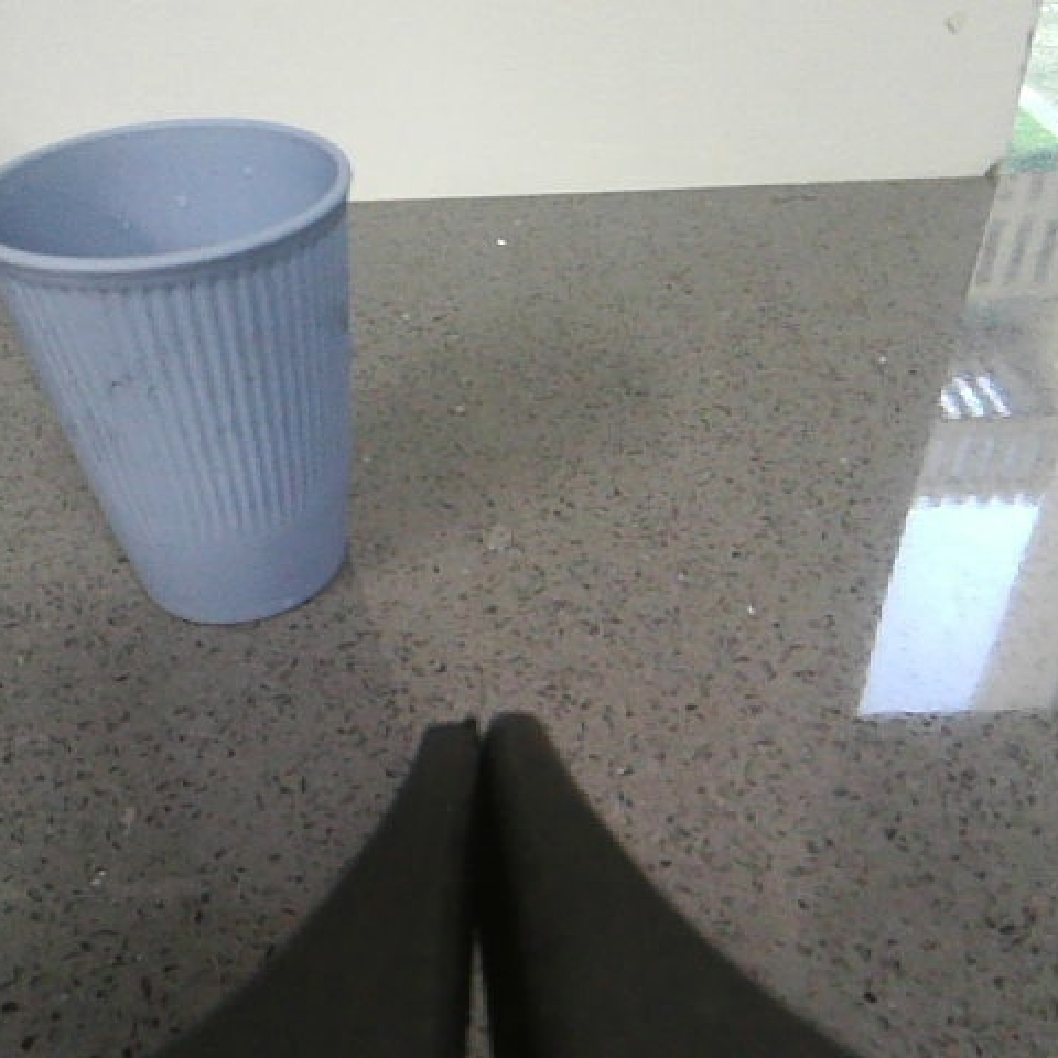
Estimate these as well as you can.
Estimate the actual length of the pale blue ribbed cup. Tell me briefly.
12.0 centimeters.
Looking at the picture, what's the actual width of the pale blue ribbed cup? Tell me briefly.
roughly 7.1 centimeters
